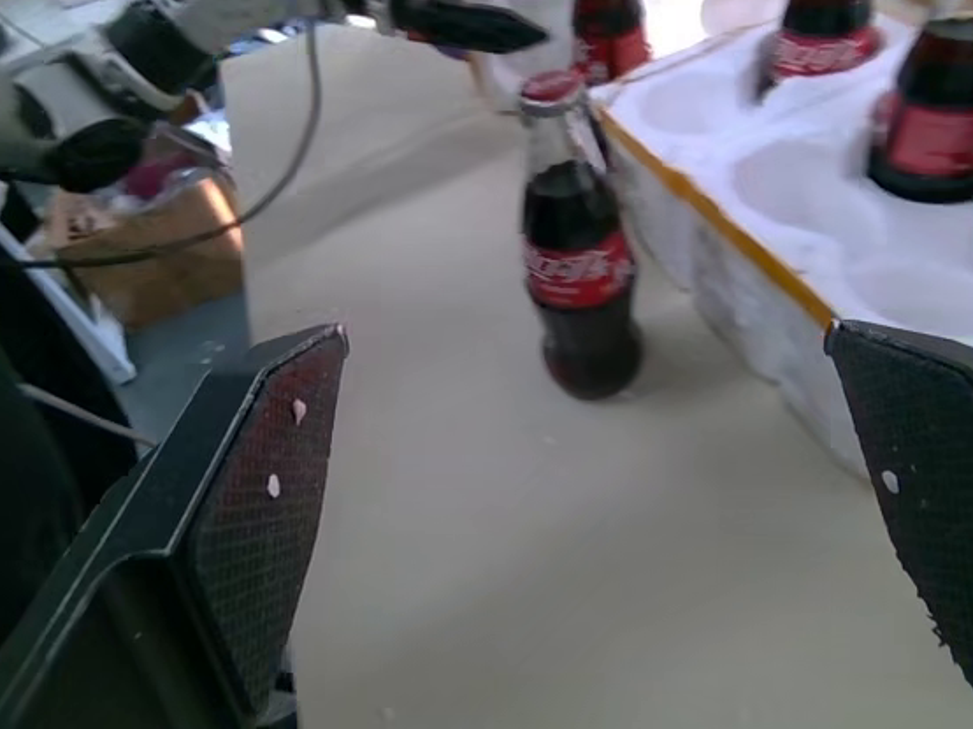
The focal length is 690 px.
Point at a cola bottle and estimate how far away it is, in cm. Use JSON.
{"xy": [582, 271], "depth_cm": 31.0}
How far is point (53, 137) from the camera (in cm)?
41.5
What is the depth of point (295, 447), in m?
0.080
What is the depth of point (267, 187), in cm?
58.9
